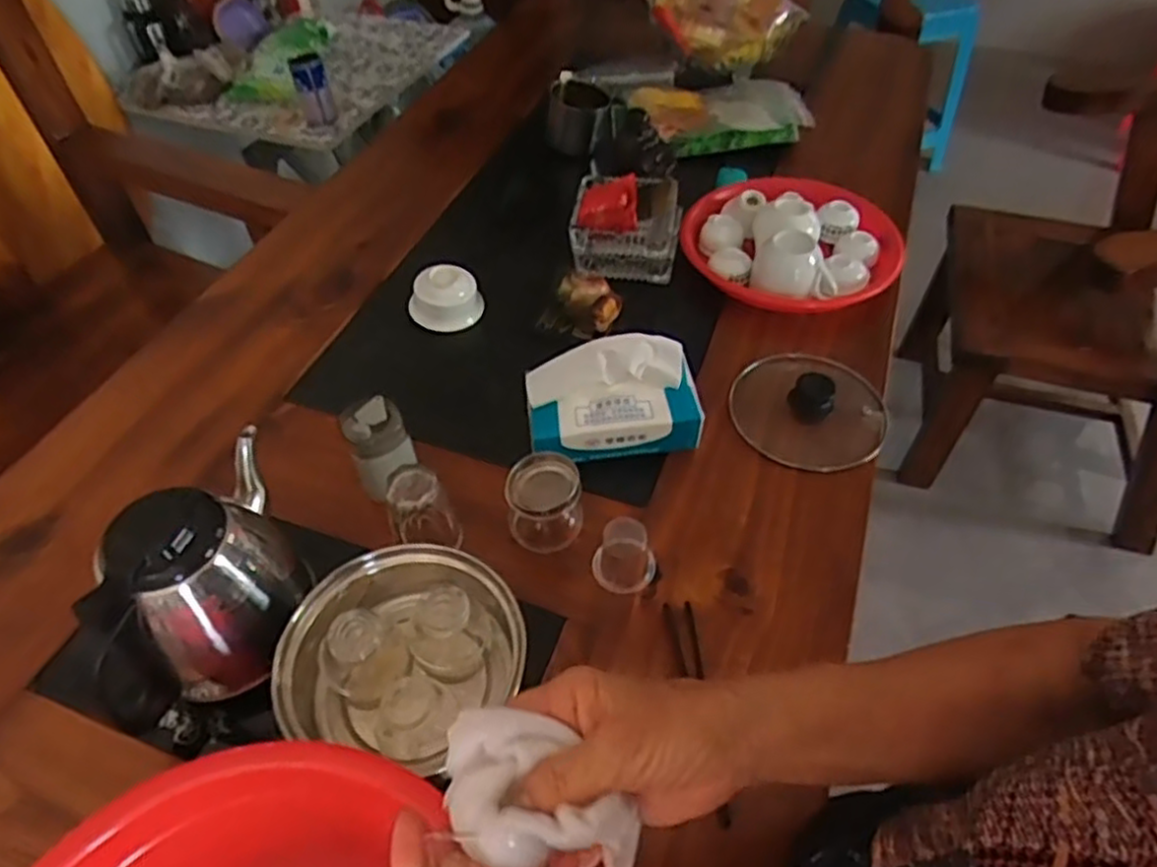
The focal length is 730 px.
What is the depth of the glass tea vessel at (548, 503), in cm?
62.1
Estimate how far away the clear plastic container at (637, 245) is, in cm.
88.4
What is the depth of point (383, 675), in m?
0.46
